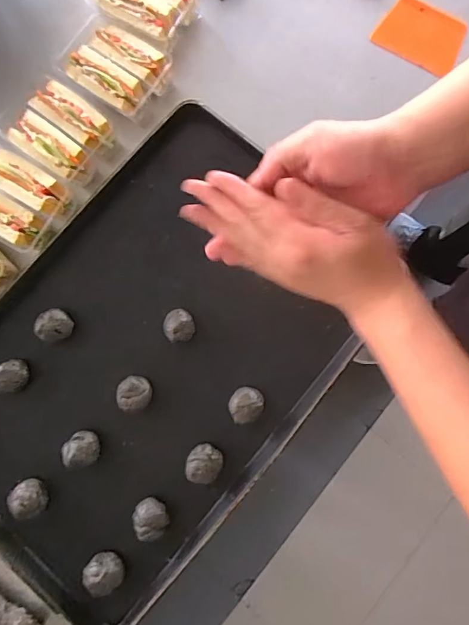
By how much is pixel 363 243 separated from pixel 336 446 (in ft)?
3.745

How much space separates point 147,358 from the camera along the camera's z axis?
2.046 ft

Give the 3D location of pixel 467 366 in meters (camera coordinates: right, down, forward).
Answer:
(0.178, 0.040, 0.334)

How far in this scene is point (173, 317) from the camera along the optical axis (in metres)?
0.598

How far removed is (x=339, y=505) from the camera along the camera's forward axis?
133.4cm

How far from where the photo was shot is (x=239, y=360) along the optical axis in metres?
0.613

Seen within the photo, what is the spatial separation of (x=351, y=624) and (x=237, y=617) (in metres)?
0.322

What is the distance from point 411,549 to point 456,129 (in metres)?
1.311

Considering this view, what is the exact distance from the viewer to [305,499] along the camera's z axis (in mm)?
1348

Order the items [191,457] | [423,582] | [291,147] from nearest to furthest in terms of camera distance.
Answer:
1. [291,147]
2. [191,457]
3. [423,582]

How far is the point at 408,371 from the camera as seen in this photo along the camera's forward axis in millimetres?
342

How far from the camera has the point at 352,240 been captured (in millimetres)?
330

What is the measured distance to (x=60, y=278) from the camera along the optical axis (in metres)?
0.635

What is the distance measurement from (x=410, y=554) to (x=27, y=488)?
1106 mm

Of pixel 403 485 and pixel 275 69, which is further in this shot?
pixel 403 485

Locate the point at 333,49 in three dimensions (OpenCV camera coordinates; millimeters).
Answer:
(152, -403, 636)

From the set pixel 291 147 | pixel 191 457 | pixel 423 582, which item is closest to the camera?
pixel 291 147

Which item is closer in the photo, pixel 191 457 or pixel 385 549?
pixel 191 457

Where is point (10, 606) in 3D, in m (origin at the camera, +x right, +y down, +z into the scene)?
(-0.268, 0.351, 0.618)

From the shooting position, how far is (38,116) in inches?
23.69

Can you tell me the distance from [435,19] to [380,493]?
1199 mm

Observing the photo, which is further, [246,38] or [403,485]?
[403,485]

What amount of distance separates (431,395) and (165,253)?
41.1 cm
